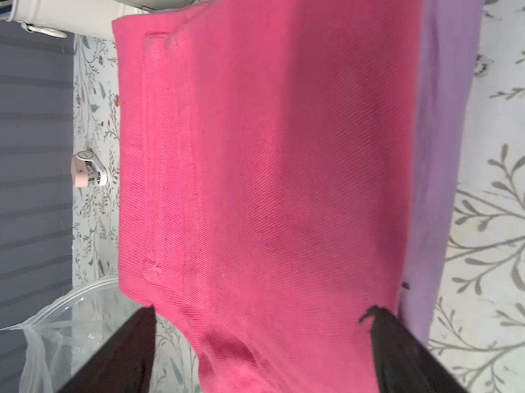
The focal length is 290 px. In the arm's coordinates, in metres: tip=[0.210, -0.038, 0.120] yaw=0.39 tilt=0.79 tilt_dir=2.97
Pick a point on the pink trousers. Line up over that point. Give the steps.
Pink trousers: pixel (268, 130)
Spot straight below the gripper: (341, 269)
Gap right in the image: about -0.041 m
Gap up in the image: about 0.061 m
Image right, in the arm's axes = (cos(yaw), sin(yaw)) = (cos(0.39), sin(0.39)) = (0.925, 0.380)
Image up, in the arm's axes = (-sin(yaw), cos(yaw)) = (-0.380, 0.925)
Move = gap right * image right + gap up * image up = -0.041 * (0.925, 0.380) + 0.061 * (-0.380, 0.925) = (-0.061, 0.041) m
Target = tip + move = (0.210, -0.038) + (-0.061, 0.041) = (0.149, 0.003) m
Length of the move = sqrt((-0.061)^2 + 0.041^2) = 0.073 m
Lined up before the move (within 0.02 m)? 0.073 >= 0.02, so no
